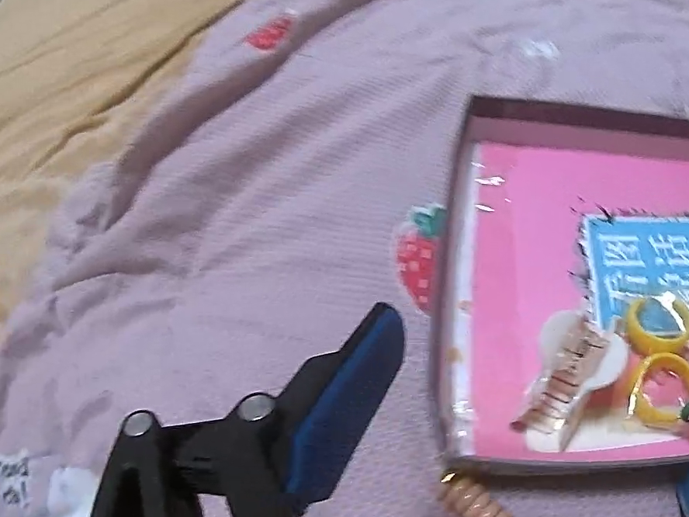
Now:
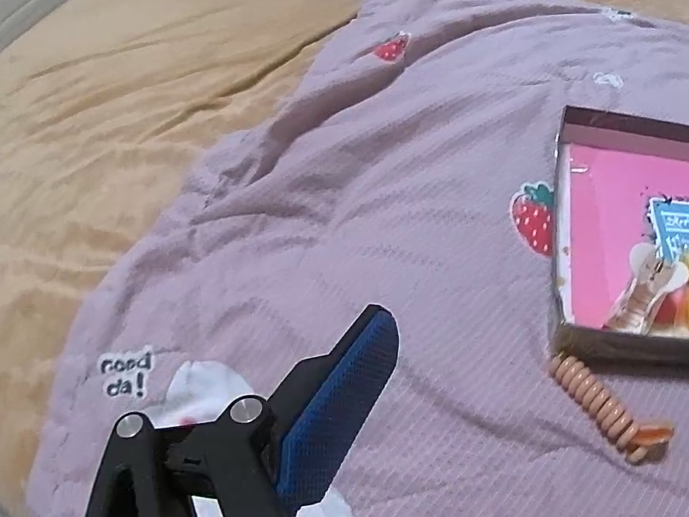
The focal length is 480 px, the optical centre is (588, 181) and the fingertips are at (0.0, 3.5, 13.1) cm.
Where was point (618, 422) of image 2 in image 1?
out of view
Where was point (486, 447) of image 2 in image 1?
out of view
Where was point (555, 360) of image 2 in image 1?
[444, 483]
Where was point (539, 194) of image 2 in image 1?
[434, 223]
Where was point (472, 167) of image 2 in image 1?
[349, 189]
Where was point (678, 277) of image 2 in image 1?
[613, 360]
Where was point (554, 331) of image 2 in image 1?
[437, 445]
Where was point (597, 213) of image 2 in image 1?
[513, 244]
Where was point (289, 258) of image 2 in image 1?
[140, 334]
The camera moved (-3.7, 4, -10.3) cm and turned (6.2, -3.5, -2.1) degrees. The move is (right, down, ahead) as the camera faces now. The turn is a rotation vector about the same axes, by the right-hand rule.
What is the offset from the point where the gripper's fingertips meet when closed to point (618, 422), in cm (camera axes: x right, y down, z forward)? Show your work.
In image 1: out of view, so can't triangulate
Estimated depth ≈ 23.2 cm
Right of the camera ≈ 1.6 cm
Down from the camera ≈ 12.9 cm
Offset = (right, down, depth) - fingertips = (1.6, 12.9, 23.2) - (0.0, 3.5, 13.1) = (1.6, 9.4, 10.1) cm
Is that point where the fingertips would close? no
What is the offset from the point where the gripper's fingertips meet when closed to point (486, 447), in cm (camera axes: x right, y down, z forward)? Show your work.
In image 1: out of view, so can't triangulate
Estimated depth ≈ 21.7 cm
Right of the camera ≈ -5.3 cm
Down from the camera ≈ 13.8 cm
Offset = (right, down, depth) - fingertips = (-5.3, 13.8, 21.7) - (0.0, 3.5, 13.1) = (-5.3, 10.3, 8.6) cm
Is that point where the fingertips would close? no
